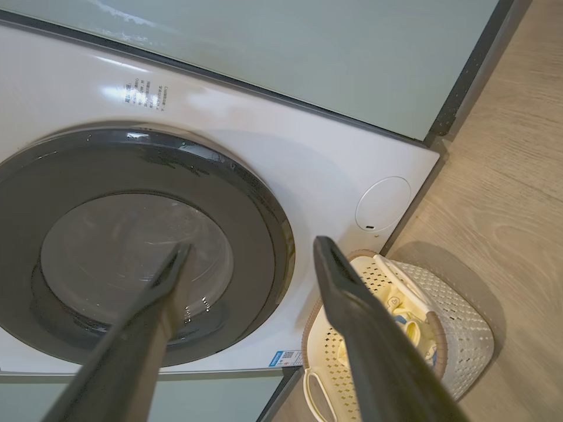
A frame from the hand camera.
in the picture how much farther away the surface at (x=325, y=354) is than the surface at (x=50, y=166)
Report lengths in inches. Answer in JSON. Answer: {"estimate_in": 11}
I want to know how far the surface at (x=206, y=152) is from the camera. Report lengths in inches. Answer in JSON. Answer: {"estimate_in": 14}
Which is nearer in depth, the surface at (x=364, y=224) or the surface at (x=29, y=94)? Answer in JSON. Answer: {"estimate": "surface at (x=29, y=94)"}
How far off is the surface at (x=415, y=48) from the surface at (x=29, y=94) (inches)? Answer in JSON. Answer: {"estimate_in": 19}
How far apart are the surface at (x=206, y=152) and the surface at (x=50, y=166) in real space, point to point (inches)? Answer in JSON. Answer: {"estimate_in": 7}
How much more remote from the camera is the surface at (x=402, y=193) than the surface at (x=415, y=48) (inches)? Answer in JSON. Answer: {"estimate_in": 5}
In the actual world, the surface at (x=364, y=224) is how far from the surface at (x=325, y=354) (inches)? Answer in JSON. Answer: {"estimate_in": 11}
